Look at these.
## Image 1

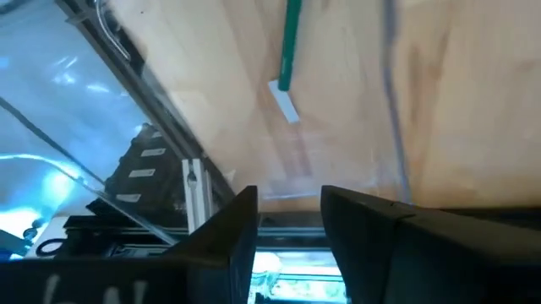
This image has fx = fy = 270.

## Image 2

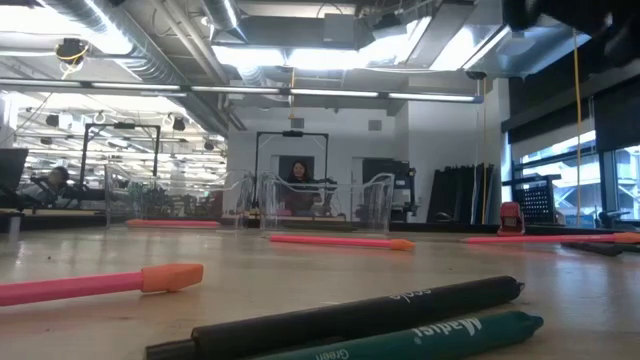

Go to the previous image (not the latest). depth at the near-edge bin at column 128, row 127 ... 10.2in.
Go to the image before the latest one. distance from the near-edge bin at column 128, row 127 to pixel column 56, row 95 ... 2.5in.
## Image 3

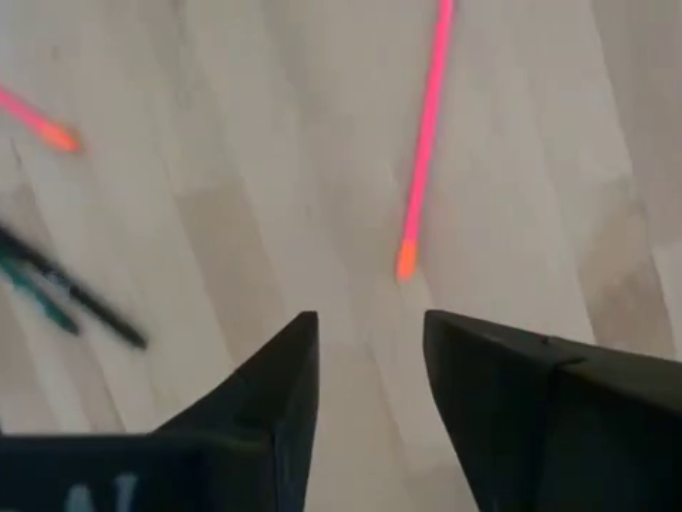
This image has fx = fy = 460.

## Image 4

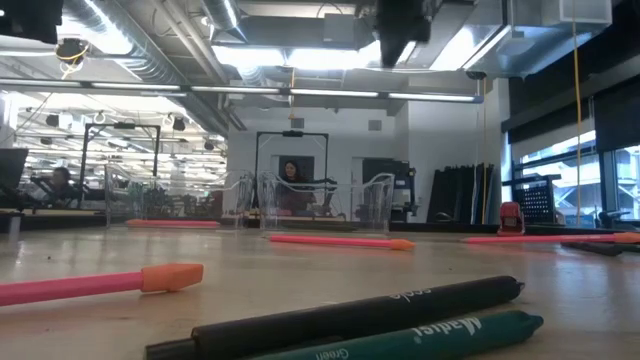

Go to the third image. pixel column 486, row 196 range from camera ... 11.5in.
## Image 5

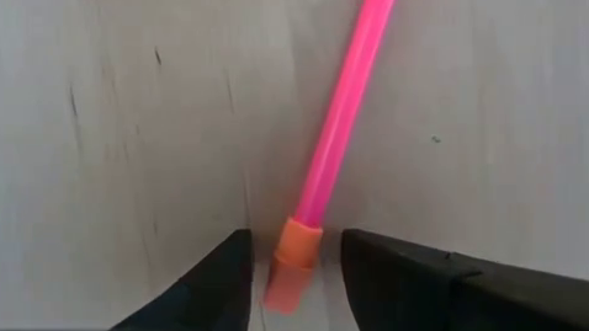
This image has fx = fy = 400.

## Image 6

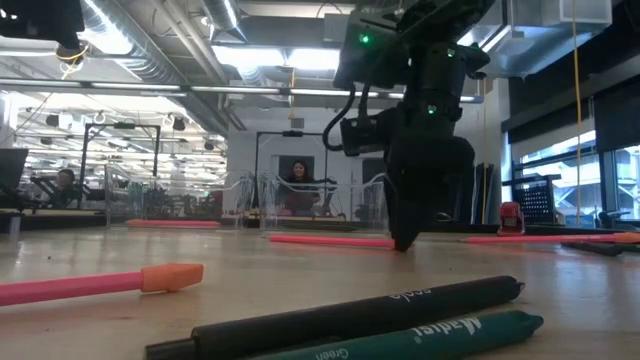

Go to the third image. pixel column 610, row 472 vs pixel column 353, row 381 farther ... Pixel column 353, row 381.
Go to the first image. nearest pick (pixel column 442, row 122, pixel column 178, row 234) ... Pixel column 442, row 122.
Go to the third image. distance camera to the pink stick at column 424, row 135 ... 11.2in.
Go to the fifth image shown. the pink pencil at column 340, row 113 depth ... 4.0in.
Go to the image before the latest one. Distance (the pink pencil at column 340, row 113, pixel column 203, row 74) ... 1.4in.
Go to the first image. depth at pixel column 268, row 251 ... 13.2in.
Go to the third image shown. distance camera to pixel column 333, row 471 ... 12.7in.
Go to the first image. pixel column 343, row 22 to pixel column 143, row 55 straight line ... 5.4in.
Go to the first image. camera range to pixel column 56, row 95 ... 9.5in.
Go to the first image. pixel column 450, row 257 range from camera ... 1.8in.
